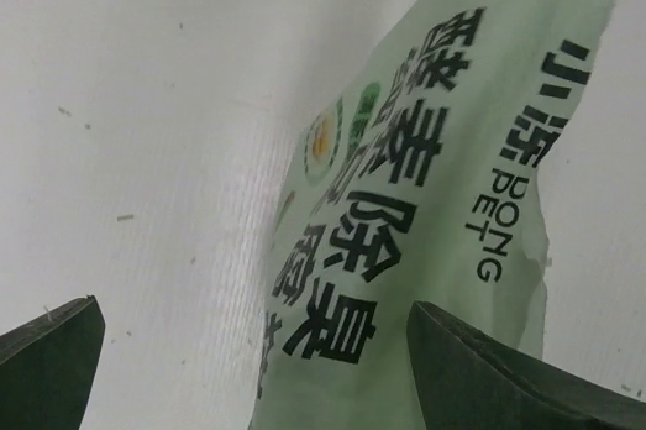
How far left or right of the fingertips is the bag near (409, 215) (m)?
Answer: 0.040 m right
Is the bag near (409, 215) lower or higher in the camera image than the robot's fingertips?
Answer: higher
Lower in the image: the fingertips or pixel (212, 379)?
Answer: pixel (212, 379)
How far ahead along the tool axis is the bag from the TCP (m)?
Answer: around 0.015 m
